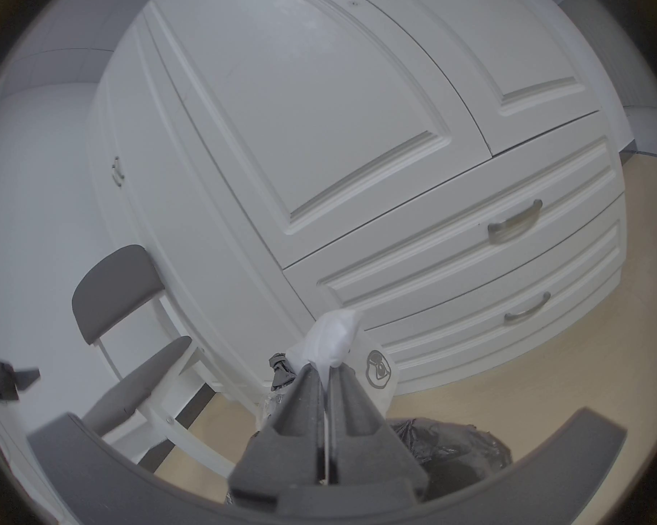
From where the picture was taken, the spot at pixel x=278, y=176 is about 28.5 cm away.
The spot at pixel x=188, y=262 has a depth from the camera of 41.4 cm.
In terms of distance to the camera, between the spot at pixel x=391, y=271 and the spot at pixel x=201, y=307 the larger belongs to the spot at pixel x=201, y=307.
